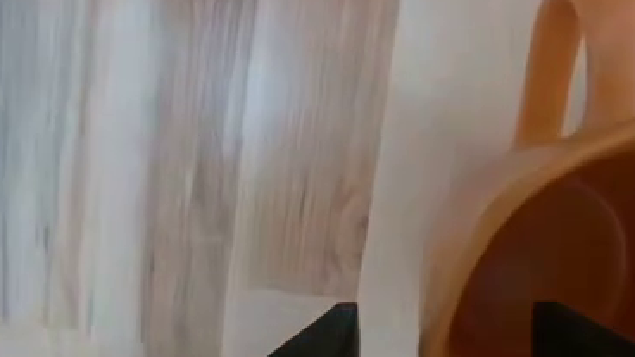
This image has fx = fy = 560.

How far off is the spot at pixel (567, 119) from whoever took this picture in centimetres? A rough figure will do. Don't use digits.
eighteen centimetres
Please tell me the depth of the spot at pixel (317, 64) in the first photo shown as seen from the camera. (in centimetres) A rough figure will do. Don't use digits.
eighteen centimetres
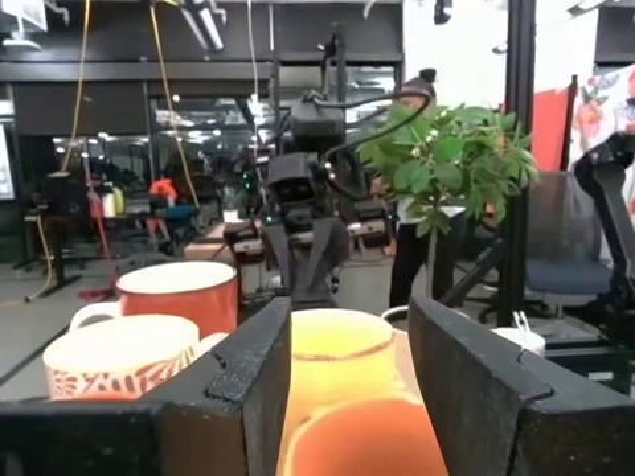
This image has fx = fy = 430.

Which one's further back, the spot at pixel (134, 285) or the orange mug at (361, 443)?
the spot at pixel (134, 285)
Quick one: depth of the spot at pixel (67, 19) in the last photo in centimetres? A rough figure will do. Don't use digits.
four hundred fifty-five centimetres
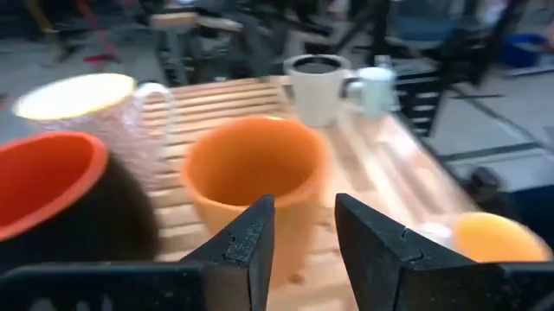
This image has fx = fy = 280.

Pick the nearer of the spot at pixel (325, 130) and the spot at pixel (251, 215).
the spot at pixel (251, 215)
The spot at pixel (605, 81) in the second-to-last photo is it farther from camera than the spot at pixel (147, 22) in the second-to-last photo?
nope
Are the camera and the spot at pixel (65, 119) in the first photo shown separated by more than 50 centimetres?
nope
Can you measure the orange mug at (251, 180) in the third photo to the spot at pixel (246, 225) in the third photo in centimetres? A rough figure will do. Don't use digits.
thirteen centimetres
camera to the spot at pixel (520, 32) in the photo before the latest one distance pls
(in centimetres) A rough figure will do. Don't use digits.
seventy-three centimetres
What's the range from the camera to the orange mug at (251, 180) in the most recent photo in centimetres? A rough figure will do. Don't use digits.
twenty-one centimetres
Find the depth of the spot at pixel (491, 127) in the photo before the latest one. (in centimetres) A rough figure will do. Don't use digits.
sixty-one centimetres
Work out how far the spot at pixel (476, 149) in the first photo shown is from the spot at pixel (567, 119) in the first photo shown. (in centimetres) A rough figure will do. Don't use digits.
three centimetres
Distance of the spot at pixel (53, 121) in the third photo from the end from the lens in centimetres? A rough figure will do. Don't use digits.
nineteen centimetres
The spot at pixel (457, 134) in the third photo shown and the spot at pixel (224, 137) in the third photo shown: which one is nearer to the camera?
the spot at pixel (224, 137) in the third photo shown
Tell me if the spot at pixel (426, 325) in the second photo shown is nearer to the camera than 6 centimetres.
nope
